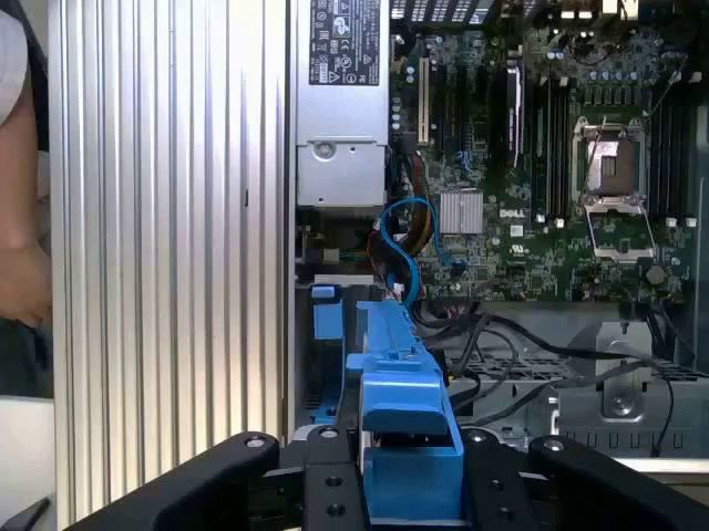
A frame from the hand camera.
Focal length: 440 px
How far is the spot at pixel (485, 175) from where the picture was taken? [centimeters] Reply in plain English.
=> Maybe 45 cm.
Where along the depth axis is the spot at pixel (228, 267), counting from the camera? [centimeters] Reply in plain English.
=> It's about 48 cm away.
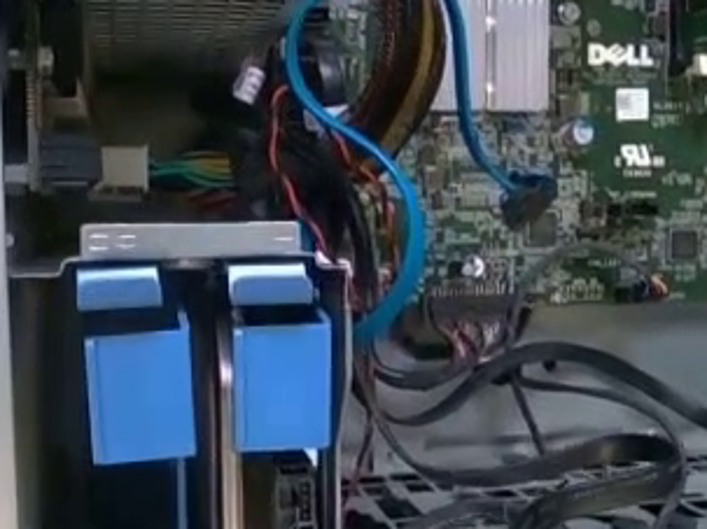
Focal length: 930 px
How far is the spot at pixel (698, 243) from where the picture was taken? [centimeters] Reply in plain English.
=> Maybe 37 cm.
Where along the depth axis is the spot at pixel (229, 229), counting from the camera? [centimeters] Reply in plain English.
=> It's about 19 cm away.
